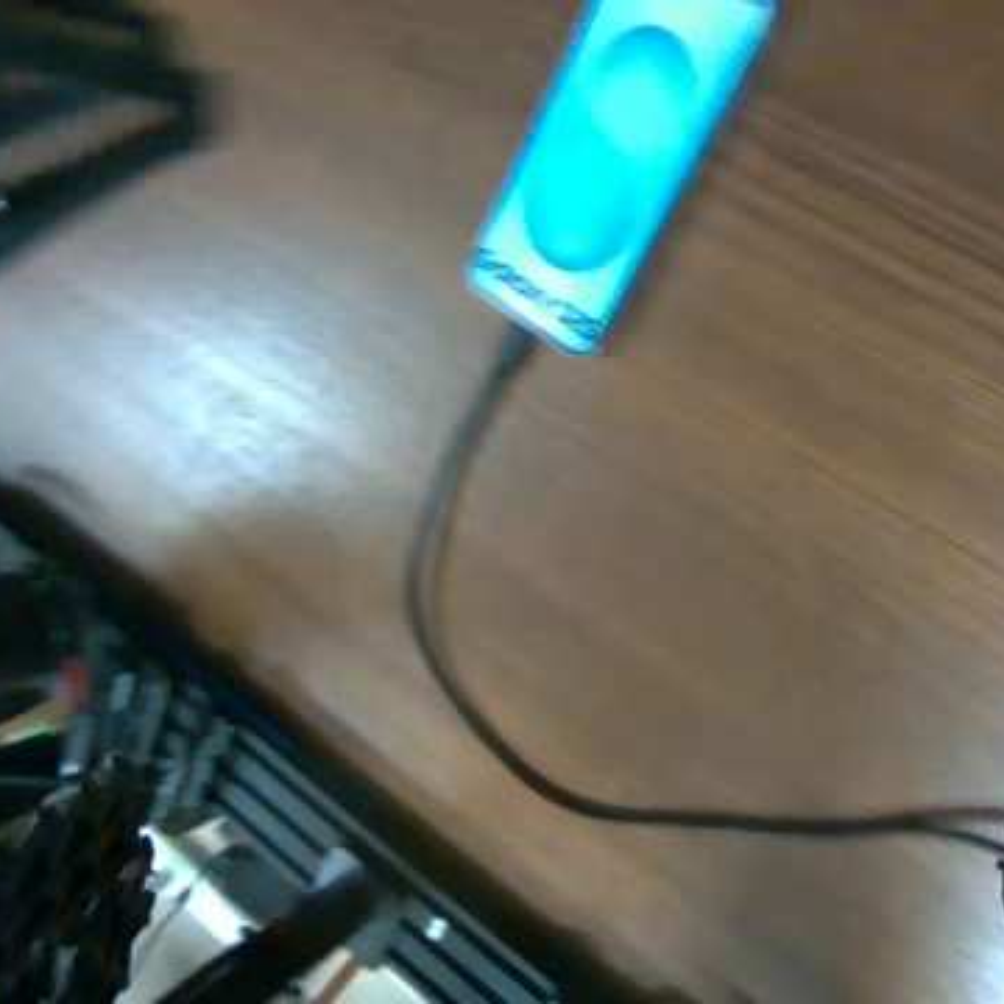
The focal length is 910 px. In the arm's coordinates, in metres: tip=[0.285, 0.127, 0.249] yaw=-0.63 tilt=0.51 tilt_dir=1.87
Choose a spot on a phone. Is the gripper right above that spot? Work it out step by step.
Phone: pixel (662, 54)
Spot straight below the gripper: (878, 511)
Offset right in the picture ≈ -0.085 m
Offset up in the picture ≈ 0.168 m
Picture right, in the arm's axes = (cos(yaw), sin(yaw)) = (cos(-0.63), sin(-0.63)) = (0.808, -0.589)
Picture up, in the arm's axes = (-sin(yaw), cos(yaw)) = (0.589, 0.808)
Move = offset right × picture right + offset up × picture up = -0.085 × (0.808, -0.589) + 0.168 × (0.589, 0.808) = (0.030, 0.186) m
Goal = tip + move = (0.285, 0.127) + (0.030, 0.186) = (0.315, 0.313) m
Length of the move = √(0.030² + 0.186²) = 0.188 m
Lined up (within 0.02 m)? 0.188 ≥ 0.02, so no
